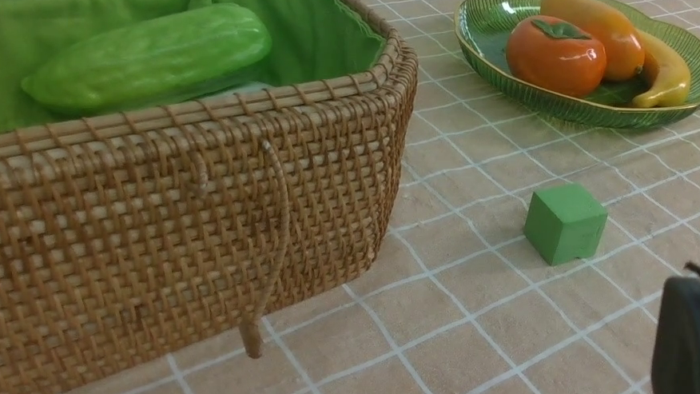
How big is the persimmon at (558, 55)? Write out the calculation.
Real size ≈ 8.8 cm
Edge pixels: (509, 37), (603, 73)
Apparent size = √((603 − 509)² + (73 − 37)²) = 101 px
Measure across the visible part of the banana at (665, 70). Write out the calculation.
Real size ≈ 4.0 cm
Edge pixels: (642, 69), (689, 73)
Apparent size = √((689 − 642)² + (73 − 69)²) = 47 px
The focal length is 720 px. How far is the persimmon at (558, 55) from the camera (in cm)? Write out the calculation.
Depth = focal length × real size ÷ apparent size = 720 × 8.8 ÷ 101 = 62.7 cm
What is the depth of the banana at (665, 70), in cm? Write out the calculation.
Depth = focal length × real size ÷ apparent size = 720 × 4.0 ÷ 47 = 61.3 cm
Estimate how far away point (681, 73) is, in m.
0.637
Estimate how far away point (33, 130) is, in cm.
27.1
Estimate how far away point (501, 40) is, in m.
0.733
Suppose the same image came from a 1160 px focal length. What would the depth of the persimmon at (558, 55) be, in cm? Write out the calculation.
Depth = focal length × real size ÷ apparent size = 1160 × 8.8 ÷ 101 = 101.1 cm
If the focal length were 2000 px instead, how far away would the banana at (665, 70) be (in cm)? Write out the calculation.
Depth = focal length × real size ÷ apparent size = 2000 × 4.0 ÷ 47 = 170.2 cm
